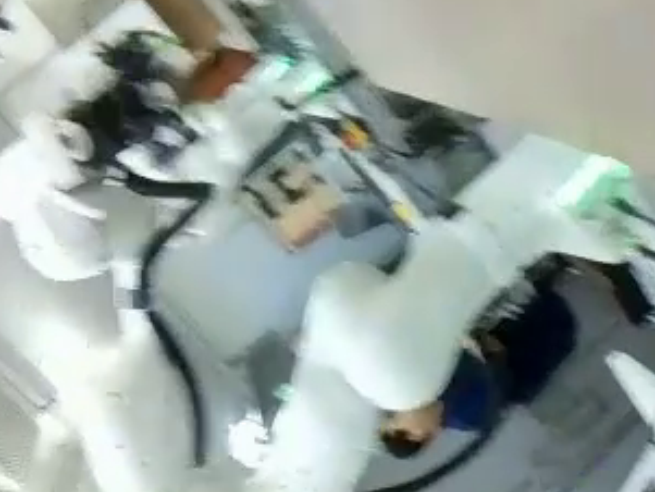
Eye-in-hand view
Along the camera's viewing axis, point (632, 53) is 14.1in out.
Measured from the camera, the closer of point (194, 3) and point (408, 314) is point (408, 314).
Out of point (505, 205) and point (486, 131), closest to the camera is point (505, 205).
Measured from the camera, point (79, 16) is 190.7in away.
